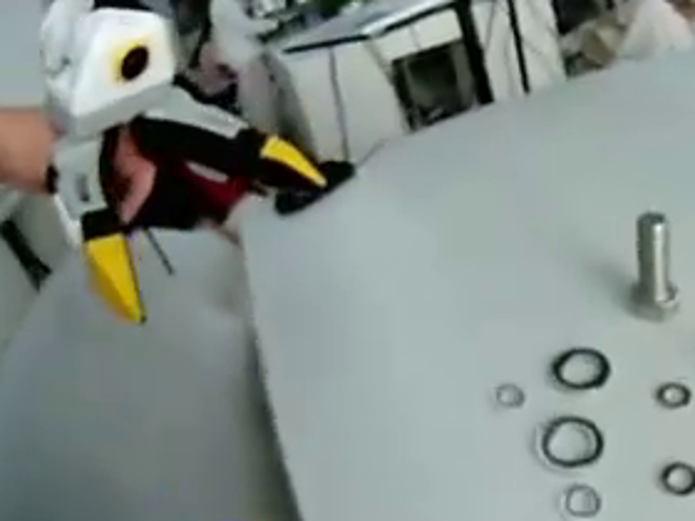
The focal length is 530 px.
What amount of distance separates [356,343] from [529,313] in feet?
0.403

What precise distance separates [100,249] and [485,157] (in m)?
0.433

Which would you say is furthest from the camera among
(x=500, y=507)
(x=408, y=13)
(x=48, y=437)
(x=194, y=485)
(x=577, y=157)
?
(x=408, y=13)

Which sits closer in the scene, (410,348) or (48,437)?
(410,348)

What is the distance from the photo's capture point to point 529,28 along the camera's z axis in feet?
6.658

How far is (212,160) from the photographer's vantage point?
34.1 cm

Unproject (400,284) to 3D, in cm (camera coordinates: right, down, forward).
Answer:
(4.2, 1.8, 41.3)

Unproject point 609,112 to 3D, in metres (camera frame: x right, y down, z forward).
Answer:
(0.312, -0.191, 0.577)

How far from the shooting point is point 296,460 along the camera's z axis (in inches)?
11.71

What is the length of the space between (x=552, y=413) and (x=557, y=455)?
2.8 cm

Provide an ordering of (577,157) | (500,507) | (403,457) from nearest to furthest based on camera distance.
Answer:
(500,507)
(403,457)
(577,157)

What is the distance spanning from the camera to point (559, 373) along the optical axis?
10.77 inches

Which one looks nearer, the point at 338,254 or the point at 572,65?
the point at 338,254

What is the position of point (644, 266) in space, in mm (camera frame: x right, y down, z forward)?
(168, 1, 267)

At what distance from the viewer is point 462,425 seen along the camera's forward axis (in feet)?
0.894

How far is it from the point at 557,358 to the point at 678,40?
2.120m

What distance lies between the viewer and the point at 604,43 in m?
1.946

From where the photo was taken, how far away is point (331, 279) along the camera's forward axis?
45.7 centimetres

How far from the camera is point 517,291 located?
35.0cm

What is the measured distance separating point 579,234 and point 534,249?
0.038 metres

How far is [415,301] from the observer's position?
1.264 feet

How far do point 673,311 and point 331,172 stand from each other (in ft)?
1.448

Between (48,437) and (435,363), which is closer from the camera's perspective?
(435,363)
